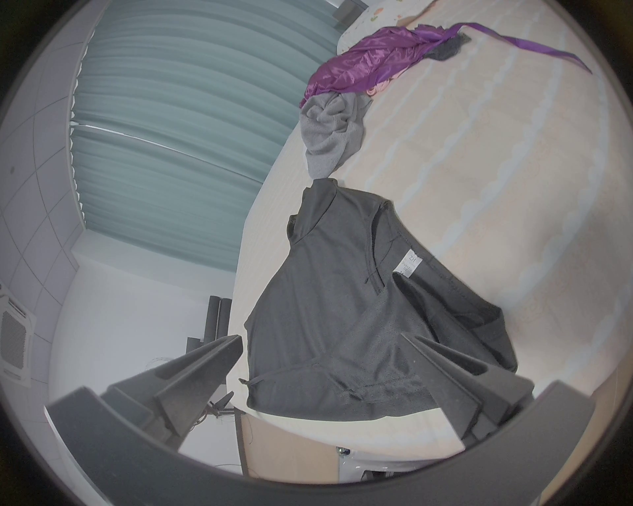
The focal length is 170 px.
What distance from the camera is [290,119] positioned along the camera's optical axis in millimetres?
1192

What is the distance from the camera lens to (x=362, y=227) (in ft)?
0.79

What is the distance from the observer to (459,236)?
13.0 cm

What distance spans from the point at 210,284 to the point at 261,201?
6.418 ft

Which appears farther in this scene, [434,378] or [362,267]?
[362,267]

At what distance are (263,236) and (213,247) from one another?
1872 mm

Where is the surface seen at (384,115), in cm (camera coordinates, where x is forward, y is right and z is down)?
(25.9, 13.2, -26.3)

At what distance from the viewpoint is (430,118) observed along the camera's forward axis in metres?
0.17

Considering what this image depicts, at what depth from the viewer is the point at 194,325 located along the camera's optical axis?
189.1cm

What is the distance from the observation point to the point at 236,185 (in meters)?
1.56

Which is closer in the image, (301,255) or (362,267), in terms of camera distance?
(362,267)

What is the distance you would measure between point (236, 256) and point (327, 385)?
250.3cm

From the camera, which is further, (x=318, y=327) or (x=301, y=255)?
(x=301, y=255)

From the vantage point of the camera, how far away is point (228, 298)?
2.34 meters

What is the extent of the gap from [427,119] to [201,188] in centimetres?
191.7

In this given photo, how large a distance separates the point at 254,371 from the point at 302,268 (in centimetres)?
36.1

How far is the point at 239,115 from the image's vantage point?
3.535ft

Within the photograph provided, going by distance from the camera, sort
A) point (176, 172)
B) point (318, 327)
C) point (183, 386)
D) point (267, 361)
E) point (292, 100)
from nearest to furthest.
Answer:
point (183, 386), point (318, 327), point (267, 361), point (292, 100), point (176, 172)

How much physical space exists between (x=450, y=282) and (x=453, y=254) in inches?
1.02

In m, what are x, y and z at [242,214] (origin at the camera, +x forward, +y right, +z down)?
(1.843, -0.846, -0.443)

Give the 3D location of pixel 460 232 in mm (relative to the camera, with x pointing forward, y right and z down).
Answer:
(129, 134, -19)

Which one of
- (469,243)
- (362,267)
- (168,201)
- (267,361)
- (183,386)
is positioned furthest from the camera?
(168,201)

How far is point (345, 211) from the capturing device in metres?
0.28
